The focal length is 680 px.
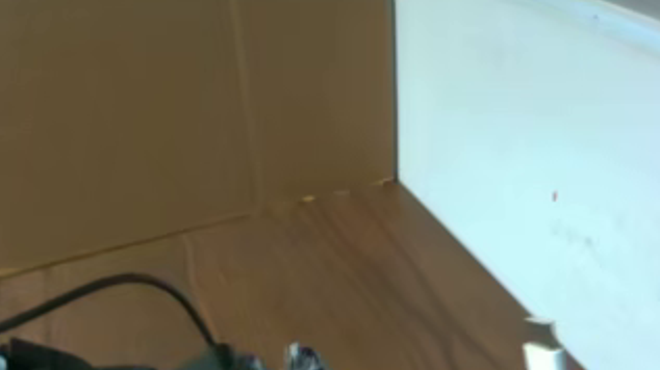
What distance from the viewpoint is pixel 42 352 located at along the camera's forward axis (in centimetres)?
35.0

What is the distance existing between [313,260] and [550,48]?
41.2 centimetres

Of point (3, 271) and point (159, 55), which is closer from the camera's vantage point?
point (159, 55)

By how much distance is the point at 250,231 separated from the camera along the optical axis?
3.212 feet

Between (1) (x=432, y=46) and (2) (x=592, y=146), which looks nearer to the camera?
(2) (x=592, y=146)

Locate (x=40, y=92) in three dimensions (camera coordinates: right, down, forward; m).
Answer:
(-0.368, -0.118, 0.823)

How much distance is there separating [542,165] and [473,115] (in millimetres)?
126

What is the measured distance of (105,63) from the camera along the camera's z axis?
0.835m

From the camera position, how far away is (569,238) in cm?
70.7

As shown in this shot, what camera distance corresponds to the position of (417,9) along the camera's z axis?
88.2 cm

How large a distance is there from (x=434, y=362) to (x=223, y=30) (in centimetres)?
48.3

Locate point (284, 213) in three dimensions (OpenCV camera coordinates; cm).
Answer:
(-7.1, 4.2, 101.8)

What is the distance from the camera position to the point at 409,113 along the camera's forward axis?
3.234ft

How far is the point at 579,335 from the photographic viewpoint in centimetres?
73.3

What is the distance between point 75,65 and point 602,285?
0.647 meters

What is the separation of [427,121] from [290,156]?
0.207 m

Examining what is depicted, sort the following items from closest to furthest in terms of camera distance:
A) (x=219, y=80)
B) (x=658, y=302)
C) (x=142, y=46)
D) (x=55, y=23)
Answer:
1. (x=658, y=302)
2. (x=55, y=23)
3. (x=142, y=46)
4. (x=219, y=80)

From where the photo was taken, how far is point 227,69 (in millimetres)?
900

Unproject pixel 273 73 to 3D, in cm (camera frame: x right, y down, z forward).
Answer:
(-7.9, -15.3, 92.6)

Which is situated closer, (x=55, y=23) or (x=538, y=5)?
(x=538, y=5)

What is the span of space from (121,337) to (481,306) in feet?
1.420

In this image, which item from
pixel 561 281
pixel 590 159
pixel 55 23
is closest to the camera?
pixel 590 159

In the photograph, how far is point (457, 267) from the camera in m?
0.889
